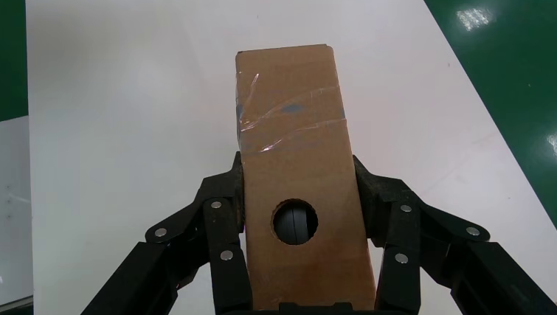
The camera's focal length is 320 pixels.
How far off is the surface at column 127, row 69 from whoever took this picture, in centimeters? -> around 41.8 cm
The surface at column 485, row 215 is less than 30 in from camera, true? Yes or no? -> yes
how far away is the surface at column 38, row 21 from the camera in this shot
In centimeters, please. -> around 44.3 cm
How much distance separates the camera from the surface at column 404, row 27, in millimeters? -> around 452 mm
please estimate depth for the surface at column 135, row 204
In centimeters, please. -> around 35.8 cm
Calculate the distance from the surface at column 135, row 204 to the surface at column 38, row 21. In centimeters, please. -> around 31.0 cm
